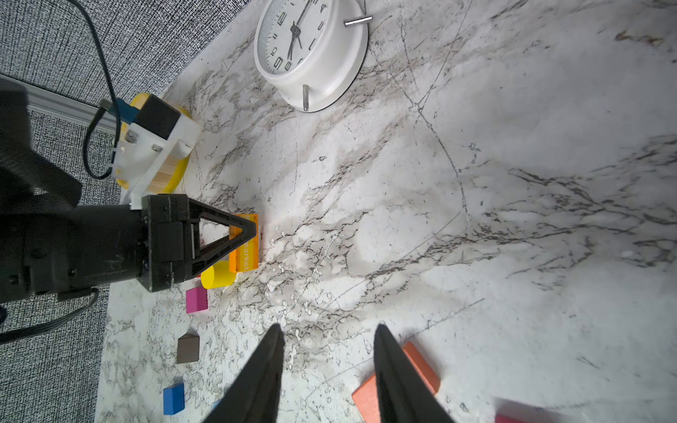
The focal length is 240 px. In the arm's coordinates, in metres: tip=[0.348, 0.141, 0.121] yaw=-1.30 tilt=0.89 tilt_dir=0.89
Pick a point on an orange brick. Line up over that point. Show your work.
Orange brick: pixel (365, 397)
Where the gripper would land: (408, 301)
Error right in the picture: about -0.032 m
Error up in the picture: about -0.064 m
Picture right, in the arm's axes = (cos(yaw), sin(yaw)) = (cos(-1.30), sin(-1.30)) = (0.267, -0.964)
Picture up, in the arm's axes = (-sin(yaw), cos(yaw)) = (0.964, 0.267)
Move = error right * picture right + error up * picture up = -0.032 * (0.267, -0.964) + (-0.064) * (0.964, 0.267) = (-0.070, 0.014) m
Goal = tip + move = (0.348, 0.141) + (-0.070, 0.014) = (0.278, 0.155) m
Distance to move = sqrt((-0.070)^2 + 0.014^2) = 0.071 m
Lined up before the move (within 0.02 m)? 0.071 >= 0.02, so no
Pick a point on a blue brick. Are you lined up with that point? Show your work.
Blue brick: pixel (175, 404)
Where the gripper would land: (408, 301)
Error right in the picture: about -0.323 m
Error up in the picture: about -0.150 m
Picture right, in the arm's axes = (cos(yaw), sin(yaw)) = (cos(-1.30), sin(-1.30)) = (0.267, -0.964)
Picture up, in the arm's axes = (-sin(yaw), cos(yaw)) = (0.964, 0.267)
Move = error right * picture right + error up * picture up = -0.323 * (0.267, -0.964) + (-0.150) * (0.964, 0.267) = (-0.231, 0.271) m
Goal = tip + move = (0.348, 0.141) + (-0.231, 0.271) = (0.117, 0.412) m
Distance to move = sqrt((-0.231)^2 + 0.271^2) = 0.356 m
Lined up (within 0.02 m)? 0.356 >= 0.02, so no
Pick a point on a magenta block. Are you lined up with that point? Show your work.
Magenta block: pixel (196, 295)
Where the gripper would land: (408, 301)
Error right in the picture: about -0.284 m
Error up in the picture: about -0.016 m (as if seen from straight overhead; perspective puts the point's pixel above the landing spot)
Picture right, in the arm's axes = (cos(yaw), sin(yaw)) = (cos(-1.30), sin(-1.30)) = (0.267, -0.964)
Picture up, in the arm's axes = (-sin(yaw), cos(yaw)) = (0.964, 0.267)
Move = error right * picture right + error up * picture up = -0.284 * (0.267, -0.964) + (-0.016) * (0.964, 0.267) = (-0.091, 0.270) m
Goal = tip + move = (0.348, 0.141) + (-0.091, 0.270) = (0.257, 0.411) m
Distance to move = sqrt((-0.091)^2 + 0.270^2) = 0.285 m
Lined up (within 0.02 m)? 0.285 >= 0.02, so no
